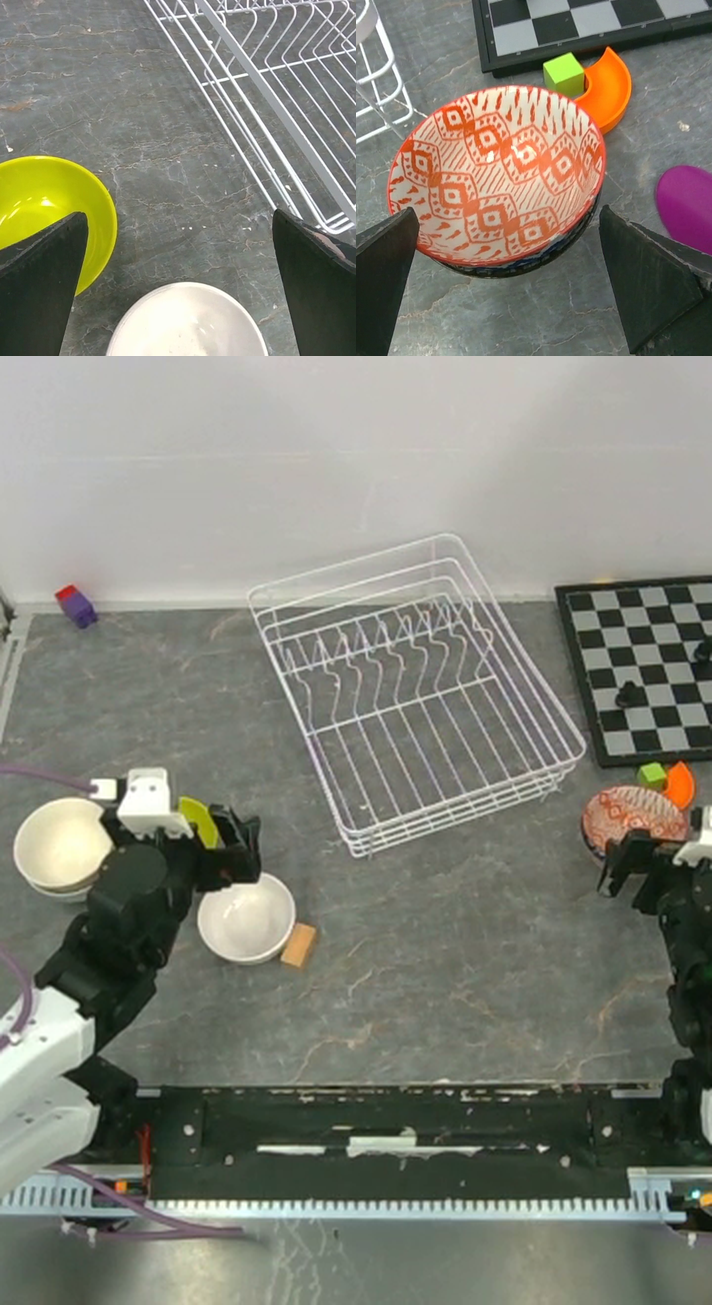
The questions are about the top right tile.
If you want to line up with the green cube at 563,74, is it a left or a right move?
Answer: Right
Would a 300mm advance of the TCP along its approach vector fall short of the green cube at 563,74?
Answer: No
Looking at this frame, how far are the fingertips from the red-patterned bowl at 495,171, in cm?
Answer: Around 7.5cm
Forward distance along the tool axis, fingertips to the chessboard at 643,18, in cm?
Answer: Around 19.0cm
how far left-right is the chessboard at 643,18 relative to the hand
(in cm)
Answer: 11.2cm right
